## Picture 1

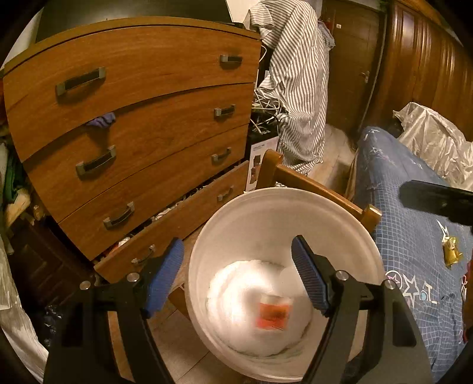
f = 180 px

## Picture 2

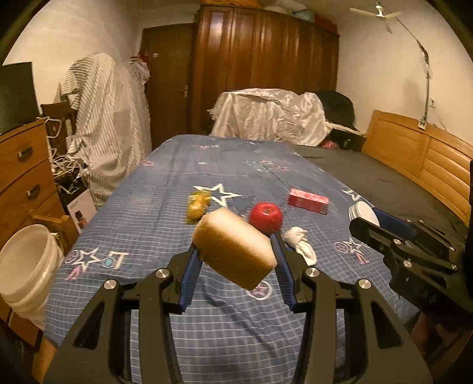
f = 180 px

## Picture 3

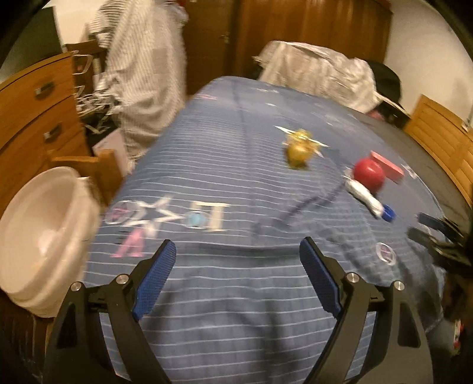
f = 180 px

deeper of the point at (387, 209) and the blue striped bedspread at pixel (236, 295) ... point at (387, 209)
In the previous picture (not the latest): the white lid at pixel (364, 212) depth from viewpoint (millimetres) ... 148
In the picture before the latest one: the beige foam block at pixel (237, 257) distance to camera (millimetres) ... 95
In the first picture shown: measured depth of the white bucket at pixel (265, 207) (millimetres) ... 257
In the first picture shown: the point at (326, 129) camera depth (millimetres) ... 1984
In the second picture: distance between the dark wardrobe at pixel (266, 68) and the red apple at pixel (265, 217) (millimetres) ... 2056
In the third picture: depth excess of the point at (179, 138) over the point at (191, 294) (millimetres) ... 195
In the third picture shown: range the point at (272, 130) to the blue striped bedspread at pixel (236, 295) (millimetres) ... 380
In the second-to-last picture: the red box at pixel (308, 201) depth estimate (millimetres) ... 506
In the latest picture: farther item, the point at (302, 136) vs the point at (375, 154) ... point at (375, 154)
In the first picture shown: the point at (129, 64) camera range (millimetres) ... 229
